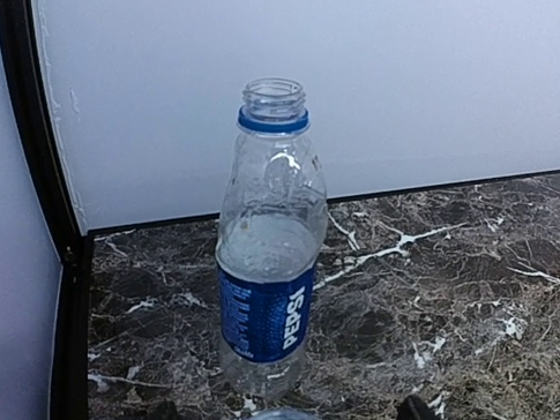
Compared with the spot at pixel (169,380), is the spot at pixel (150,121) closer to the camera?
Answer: No.
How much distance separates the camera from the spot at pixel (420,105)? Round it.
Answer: ~0.49 metres.
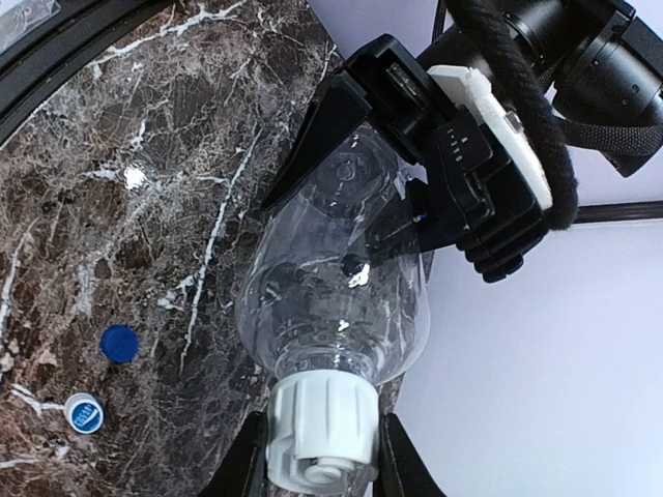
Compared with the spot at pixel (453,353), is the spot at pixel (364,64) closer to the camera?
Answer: Yes.
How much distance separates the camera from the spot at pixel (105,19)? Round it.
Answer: ~0.23 metres.
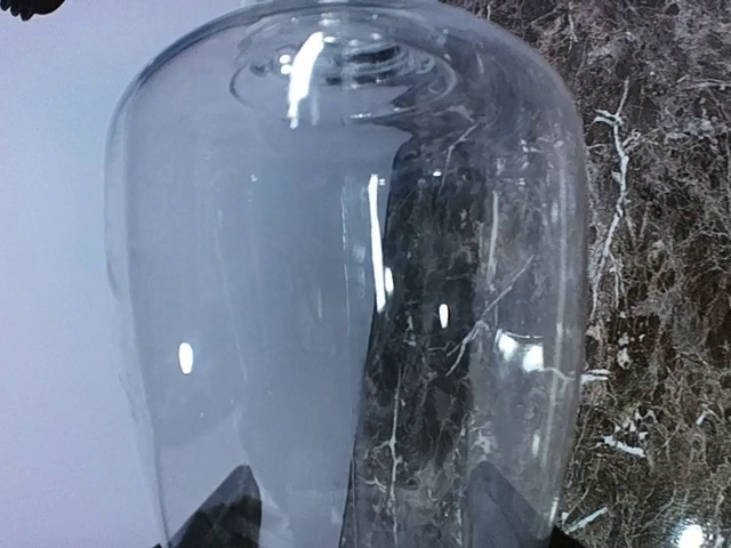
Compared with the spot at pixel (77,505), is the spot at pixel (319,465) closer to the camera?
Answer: No.
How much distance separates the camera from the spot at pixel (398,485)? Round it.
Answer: ~0.53 metres.
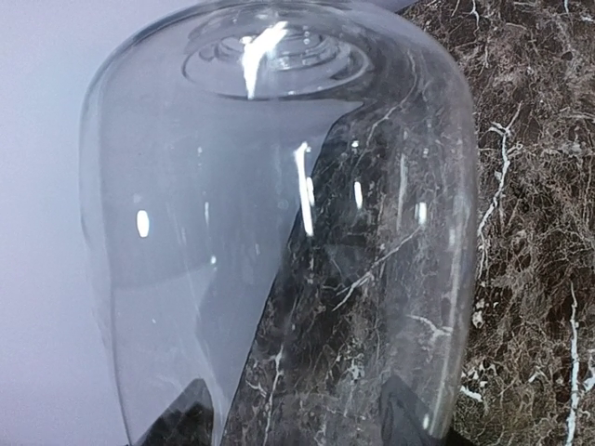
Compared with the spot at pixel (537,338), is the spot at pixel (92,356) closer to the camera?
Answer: No.
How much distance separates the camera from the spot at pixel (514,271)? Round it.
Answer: ~0.25 metres.
